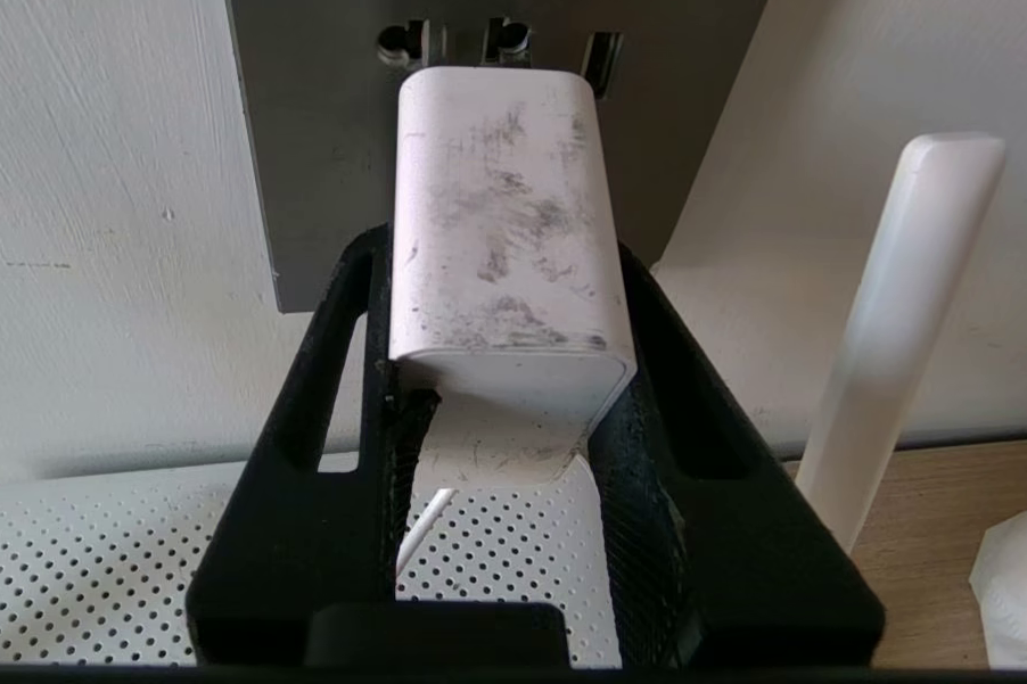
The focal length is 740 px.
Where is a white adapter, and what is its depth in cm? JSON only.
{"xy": [510, 315], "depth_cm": 9.2}
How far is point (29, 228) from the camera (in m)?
0.16
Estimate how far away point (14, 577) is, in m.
0.20
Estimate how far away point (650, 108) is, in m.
0.14
